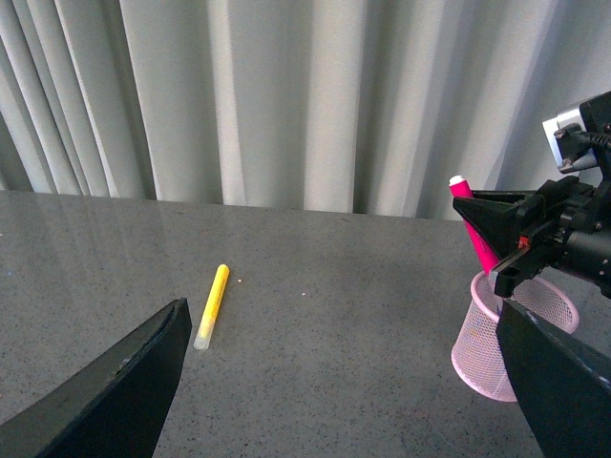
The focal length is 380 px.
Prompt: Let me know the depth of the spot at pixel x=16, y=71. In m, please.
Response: 0.558

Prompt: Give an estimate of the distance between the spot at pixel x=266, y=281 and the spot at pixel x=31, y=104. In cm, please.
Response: 46.5

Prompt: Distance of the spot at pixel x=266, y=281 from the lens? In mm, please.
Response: 503

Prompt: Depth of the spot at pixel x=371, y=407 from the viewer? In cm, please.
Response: 35.3

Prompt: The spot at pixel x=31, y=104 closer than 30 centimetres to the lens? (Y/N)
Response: N

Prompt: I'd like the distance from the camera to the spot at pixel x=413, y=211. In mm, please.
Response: 682

